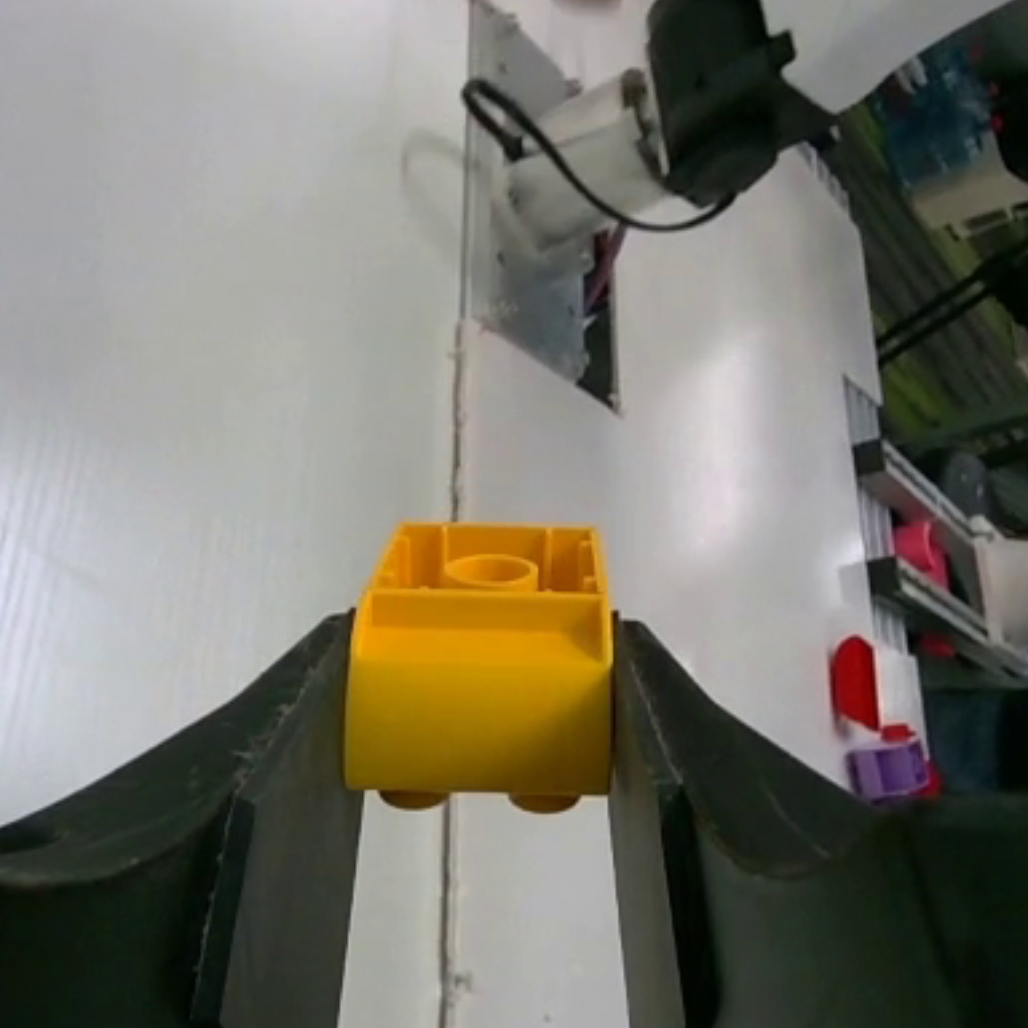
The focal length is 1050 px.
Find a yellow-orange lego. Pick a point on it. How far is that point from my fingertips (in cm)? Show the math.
Where the fingertips would meet: pixel (484, 643), depth ≈ 14.9 cm
Yellow-orange lego: pixel (483, 619), depth ≈ 12.7 cm
Ahead = object depth − fingertip depth = 12.7 − 14.9 = -2.2 cm
Right of the fingertips ≈ 0.1 cm
Down from the fingertips ≈ -0.6 cm
Total distance = √(ahead² + right² + down²) = √((-2.2)² + 0.1² + (-0.6)²) = 2.3 cm
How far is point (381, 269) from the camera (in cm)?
44.6
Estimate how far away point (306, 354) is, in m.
0.40
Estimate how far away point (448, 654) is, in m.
0.12
